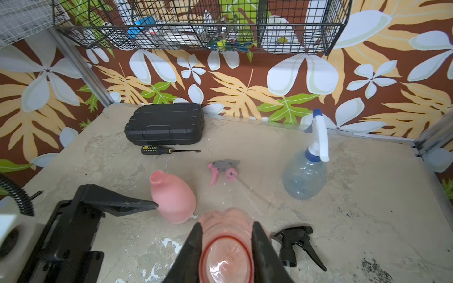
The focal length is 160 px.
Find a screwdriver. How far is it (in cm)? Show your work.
Pixel: (169, 149)
Endpoints: (140, 149), (200, 151)
Apparent size = sqrt((200 - 140)**2 + (151 - 149)**2) = 60 px
Actual size ~ 19.0 cm
Depth = focal length * actual size / apparent size = 160 * 19.0 / 60 = 50.7 cm
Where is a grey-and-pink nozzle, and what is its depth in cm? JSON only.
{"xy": [224, 168], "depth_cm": 45.0}
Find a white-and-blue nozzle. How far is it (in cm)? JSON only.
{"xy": [318, 137], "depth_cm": 28.1}
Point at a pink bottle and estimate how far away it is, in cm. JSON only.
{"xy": [172, 196], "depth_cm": 32.5}
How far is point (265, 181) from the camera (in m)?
0.430
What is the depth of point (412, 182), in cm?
38.8
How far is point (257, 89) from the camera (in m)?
0.513
